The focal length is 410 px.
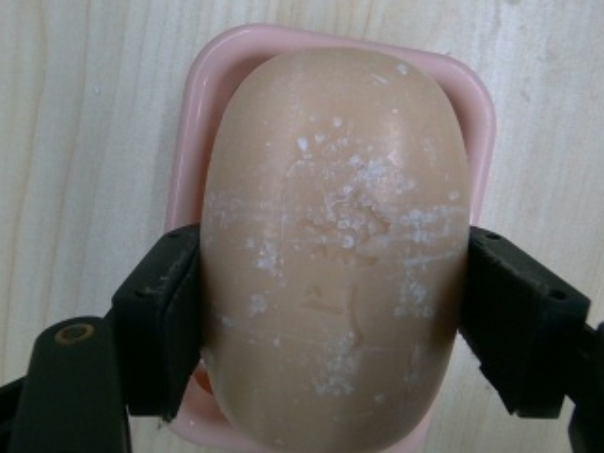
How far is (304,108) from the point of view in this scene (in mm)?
73

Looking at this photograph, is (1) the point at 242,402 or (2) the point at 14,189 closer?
(1) the point at 242,402

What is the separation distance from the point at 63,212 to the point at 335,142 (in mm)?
114

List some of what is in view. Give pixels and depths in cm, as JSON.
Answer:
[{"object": "pink rounded-rectangular plastic soap dish", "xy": [218, 70], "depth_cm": 11.6}]

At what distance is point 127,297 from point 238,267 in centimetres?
2.0

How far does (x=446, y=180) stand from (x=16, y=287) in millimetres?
151

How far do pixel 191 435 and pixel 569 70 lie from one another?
0.170 metres

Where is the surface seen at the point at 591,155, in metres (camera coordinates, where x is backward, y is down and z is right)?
(-0.144, -0.025, 0.101)

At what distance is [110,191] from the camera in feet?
0.464

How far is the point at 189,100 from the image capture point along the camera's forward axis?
0.383 ft

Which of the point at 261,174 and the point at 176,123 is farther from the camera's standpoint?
the point at 176,123

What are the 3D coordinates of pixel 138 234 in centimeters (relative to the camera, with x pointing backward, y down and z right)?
(-14.4, 0.3, -5.8)

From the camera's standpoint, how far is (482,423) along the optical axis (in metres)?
0.156

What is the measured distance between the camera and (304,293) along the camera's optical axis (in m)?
0.073

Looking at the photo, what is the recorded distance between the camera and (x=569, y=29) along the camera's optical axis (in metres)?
0.138

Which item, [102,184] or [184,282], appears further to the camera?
[102,184]

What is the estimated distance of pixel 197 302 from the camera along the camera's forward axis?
83 mm

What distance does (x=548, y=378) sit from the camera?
71 millimetres
